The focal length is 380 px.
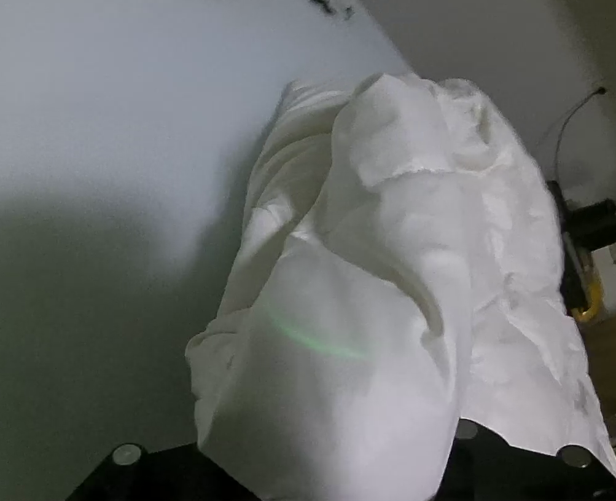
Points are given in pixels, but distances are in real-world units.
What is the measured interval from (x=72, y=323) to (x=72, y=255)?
22 millimetres

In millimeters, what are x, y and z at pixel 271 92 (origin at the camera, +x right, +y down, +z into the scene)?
(-22, -87, 195)

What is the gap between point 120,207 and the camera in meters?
0.123

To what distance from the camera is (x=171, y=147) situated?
0.467 ft

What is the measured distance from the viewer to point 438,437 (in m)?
0.060

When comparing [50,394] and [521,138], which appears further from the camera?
[521,138]

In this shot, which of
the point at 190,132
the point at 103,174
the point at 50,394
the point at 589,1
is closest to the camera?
the point at 50,394

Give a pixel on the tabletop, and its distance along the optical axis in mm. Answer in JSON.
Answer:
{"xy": [53, 123], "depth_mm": 106}

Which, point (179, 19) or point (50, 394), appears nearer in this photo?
point (50, 394)

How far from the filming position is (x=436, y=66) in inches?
55.77

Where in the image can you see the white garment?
(397, 246)

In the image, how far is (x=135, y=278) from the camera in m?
0.122

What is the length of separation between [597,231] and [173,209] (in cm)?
166.0

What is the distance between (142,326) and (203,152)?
77 mm

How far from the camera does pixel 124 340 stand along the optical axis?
4.41 inches

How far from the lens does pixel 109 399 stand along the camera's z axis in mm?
102

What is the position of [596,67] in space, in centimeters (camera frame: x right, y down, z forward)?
(117.8, -78.5, 109.0)

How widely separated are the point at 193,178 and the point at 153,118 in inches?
1.21

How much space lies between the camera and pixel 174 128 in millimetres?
145
